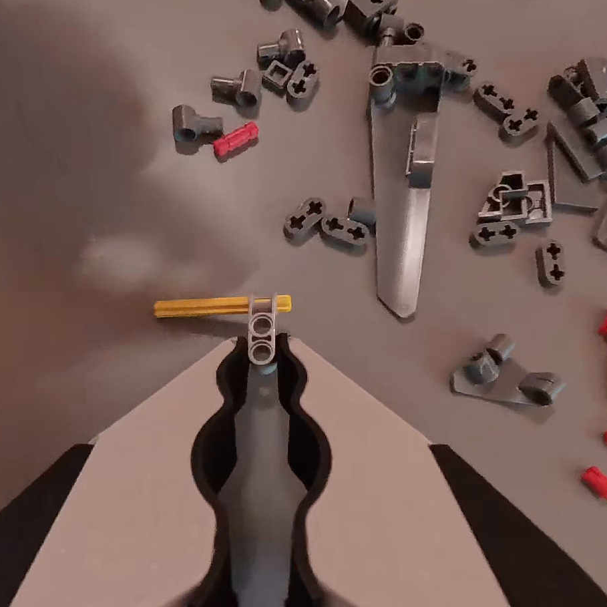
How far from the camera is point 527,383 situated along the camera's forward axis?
165 millimetres

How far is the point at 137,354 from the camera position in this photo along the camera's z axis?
15.3cm

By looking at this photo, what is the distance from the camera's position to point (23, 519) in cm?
7.2

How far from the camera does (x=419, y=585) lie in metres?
0.066

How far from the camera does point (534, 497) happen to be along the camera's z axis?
15.9 centimetres

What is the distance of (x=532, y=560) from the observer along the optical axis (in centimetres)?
7.1

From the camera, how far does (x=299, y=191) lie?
0.596 feet

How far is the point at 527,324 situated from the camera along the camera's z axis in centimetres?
17.9
